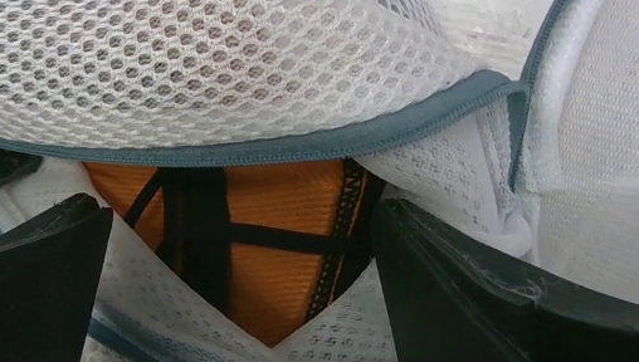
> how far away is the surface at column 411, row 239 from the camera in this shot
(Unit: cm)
I'd estimate 12.0 centimeters.
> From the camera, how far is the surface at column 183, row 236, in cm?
Depth: 14.5 centimeters.
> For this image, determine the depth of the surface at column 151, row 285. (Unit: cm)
About 14.2 centimeters from the camera.
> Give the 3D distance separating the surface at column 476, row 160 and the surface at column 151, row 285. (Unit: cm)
It comes to 8.8 centimeters.
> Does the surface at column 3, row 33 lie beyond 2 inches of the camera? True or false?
True
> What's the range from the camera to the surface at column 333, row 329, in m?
The depth is 0.139 meters.
